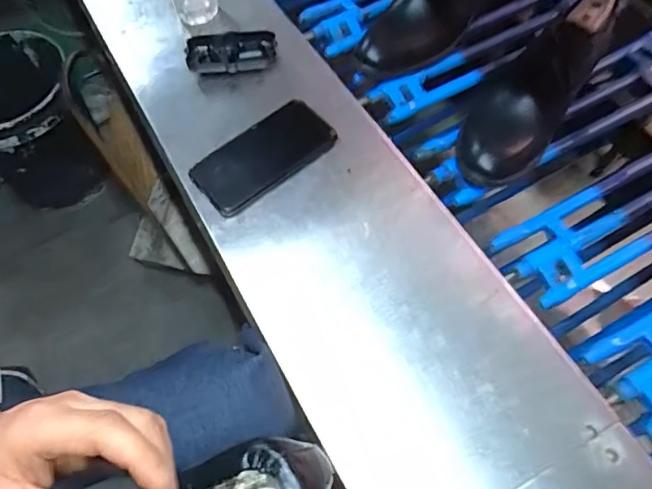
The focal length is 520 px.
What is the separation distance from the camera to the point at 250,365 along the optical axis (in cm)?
43.3

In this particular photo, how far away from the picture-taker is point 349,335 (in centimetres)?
50.0

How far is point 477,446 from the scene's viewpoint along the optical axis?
457 mm

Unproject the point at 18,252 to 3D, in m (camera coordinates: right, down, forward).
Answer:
(-0.841, 0.021, 1.350)

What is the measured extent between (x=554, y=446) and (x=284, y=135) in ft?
1.32

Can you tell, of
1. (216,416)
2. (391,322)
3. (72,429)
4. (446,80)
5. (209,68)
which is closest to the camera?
(72,429)

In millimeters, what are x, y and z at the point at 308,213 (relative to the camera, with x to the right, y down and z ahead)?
(-21, -34, 561)

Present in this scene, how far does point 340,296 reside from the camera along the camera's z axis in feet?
1.69

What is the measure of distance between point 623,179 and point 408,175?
25.6 cm

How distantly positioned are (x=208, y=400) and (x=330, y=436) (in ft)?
0.39

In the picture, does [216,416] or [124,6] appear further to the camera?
[124,6]

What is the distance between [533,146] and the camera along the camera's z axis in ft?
1.95

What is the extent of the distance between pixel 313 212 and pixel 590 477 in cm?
33.9

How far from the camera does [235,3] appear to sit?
0.72 m

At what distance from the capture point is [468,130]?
0.63 m

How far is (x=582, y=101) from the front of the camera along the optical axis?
696 mm

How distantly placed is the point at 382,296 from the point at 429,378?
3.44 inches

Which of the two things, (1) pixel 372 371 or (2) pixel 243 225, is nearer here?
(1) pixel 372 371

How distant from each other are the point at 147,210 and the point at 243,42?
0.70 meters

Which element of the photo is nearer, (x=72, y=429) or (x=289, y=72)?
(x=72, y=429)

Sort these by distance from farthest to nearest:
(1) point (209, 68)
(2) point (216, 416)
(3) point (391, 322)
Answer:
(1) point (209, 68) → (3) point (391, 322) → (2) point (216, 416)

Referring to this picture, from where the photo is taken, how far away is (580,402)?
0.48m

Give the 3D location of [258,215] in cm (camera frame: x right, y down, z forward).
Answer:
(-7.4, -3.1, 55.8)
